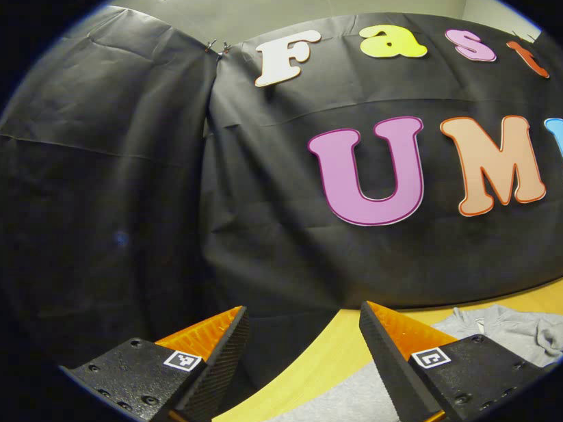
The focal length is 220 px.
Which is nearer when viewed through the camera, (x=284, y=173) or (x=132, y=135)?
(x=132, y=135)

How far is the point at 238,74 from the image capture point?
72.7 centimetres

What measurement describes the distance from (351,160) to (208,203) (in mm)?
463

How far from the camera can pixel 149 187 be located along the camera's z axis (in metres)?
0.49

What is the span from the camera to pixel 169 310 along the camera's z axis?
484mm

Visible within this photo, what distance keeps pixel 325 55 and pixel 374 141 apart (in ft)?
1.42

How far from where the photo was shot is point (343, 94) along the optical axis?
553mm

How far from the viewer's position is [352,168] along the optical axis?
1.820 ft

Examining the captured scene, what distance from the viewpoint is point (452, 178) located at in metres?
0.43

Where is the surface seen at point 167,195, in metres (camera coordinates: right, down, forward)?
(-0.316, -0.049, 0.549)

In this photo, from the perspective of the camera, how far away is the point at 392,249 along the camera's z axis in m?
0.53

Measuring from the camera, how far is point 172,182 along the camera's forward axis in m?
0.57

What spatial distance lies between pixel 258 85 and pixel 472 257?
3.095 feet

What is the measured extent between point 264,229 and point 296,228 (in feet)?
0.33

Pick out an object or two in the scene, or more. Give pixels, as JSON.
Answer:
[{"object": "sweatshirt", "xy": [331, 412]}]

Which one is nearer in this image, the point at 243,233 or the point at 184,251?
the point at 184,251

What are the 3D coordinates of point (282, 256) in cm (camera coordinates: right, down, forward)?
(0.3, 15.8, 65.0)

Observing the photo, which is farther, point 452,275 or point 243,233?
point 243,233
